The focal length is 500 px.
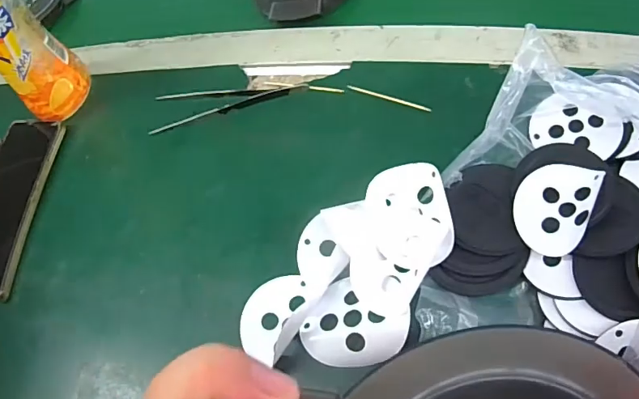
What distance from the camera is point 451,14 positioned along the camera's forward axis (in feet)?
2.055

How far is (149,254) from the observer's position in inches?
12.70

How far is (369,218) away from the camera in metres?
0.284

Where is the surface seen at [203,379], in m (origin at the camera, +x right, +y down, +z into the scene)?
(-0.023, 0.036, 0.093)

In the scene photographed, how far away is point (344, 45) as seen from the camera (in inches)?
14.58

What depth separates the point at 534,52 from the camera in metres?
0.257

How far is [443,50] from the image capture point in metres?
0.349

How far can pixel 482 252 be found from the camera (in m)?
0.269

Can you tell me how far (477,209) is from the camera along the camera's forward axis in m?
0.282

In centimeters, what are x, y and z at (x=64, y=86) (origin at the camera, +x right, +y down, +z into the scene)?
(-22.2, -9.4, 38.5)

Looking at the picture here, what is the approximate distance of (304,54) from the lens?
37.7 cm

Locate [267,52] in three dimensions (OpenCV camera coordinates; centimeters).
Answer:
(-4.3, -11.7, 38.7)
